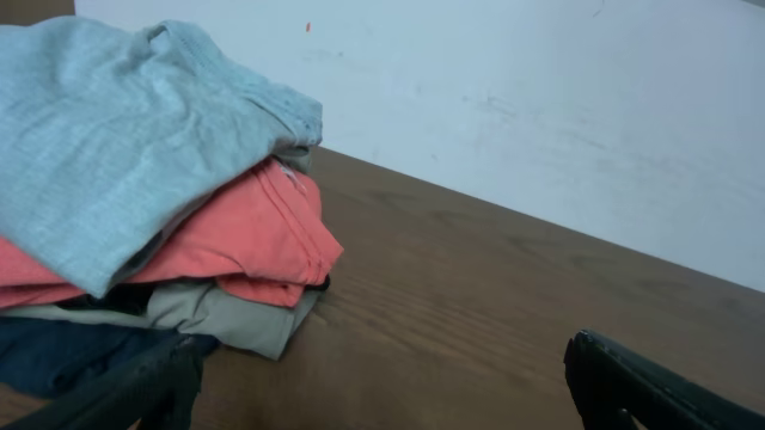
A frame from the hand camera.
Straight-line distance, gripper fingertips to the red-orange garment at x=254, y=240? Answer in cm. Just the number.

17

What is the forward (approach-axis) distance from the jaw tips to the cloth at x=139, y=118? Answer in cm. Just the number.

15

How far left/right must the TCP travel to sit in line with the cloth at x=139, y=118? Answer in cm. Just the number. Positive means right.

-14

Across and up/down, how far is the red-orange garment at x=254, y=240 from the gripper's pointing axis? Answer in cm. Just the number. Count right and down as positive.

[-8, 5]

